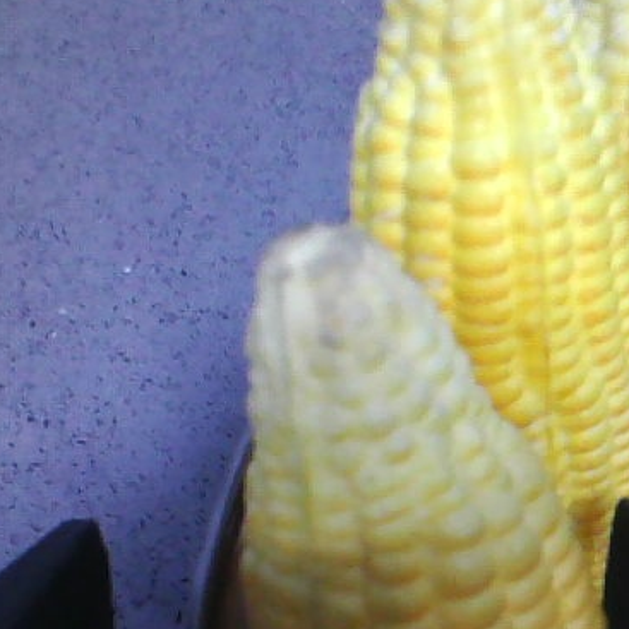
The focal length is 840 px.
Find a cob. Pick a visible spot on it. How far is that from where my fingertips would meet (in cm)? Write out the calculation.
Where the fingertips would meet: at (355, 561), depth ≈ 12.0 cm
Cob: at (425, 614), depth ≈ 9.1 cm
Ahead = object depth - fingertip depth = 9.1 - 12.0 = -2.9 cm
Right of the fingertips ≈ 0.8 cm
Down from the fingertips ≈ -0.2 cm
Distance = sqrt(ahead^2 + right^2 + down^2) = sqrt((-2.9)^2 + 0.8^2 + (-0.2)^2) = 3.0 cm
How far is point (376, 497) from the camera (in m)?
0.089
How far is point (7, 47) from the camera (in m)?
0.370
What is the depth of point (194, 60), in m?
0.376
